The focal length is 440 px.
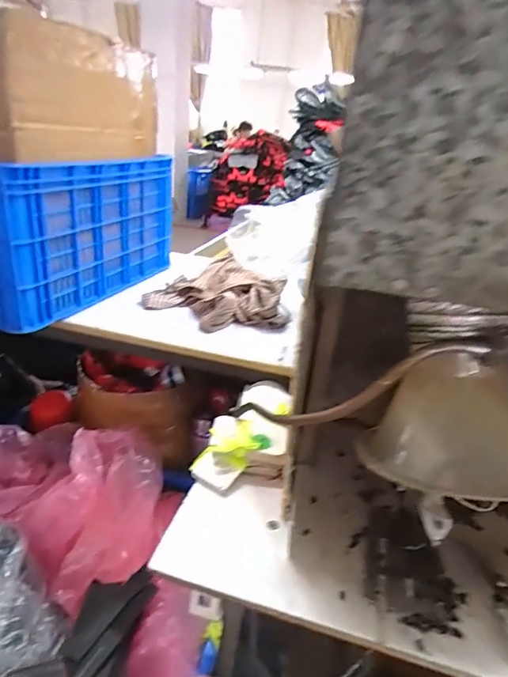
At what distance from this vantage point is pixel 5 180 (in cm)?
70.9

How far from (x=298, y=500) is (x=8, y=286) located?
62.5cm

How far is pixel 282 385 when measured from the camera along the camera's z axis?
84.8 cm

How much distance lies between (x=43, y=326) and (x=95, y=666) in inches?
22.70

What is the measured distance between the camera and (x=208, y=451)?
2.224 ft

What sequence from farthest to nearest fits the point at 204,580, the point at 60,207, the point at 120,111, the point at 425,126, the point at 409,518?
the point at 120,111
the point at 60,207
the point at 409,518
the point at 204,580
the point at 425,126

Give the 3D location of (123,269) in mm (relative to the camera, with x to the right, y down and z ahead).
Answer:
(-319, -169, 1075)

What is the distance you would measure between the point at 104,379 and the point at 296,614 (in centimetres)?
72.7

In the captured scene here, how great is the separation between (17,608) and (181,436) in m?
0.464

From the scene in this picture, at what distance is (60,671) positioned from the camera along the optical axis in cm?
41.6

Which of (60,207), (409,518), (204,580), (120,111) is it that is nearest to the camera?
(204,580)

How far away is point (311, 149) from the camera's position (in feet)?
7.749

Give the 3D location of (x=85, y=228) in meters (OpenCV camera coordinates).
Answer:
(-0.351, -0.229, 0.915)

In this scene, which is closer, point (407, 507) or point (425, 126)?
point (425, 126)

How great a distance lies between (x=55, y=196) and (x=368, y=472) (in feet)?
2.381

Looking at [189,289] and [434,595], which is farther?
[189,289]

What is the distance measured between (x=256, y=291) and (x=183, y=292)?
17.6cm

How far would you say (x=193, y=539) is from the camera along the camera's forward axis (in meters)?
0.568

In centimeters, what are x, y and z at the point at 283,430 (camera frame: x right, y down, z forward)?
(4.7, 14.5, 69.2)

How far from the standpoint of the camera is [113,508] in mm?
853

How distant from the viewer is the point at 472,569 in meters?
0.565

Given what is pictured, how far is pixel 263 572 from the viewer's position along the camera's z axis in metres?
0.537

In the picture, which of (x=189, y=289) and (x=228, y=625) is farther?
(x=189, y=289)
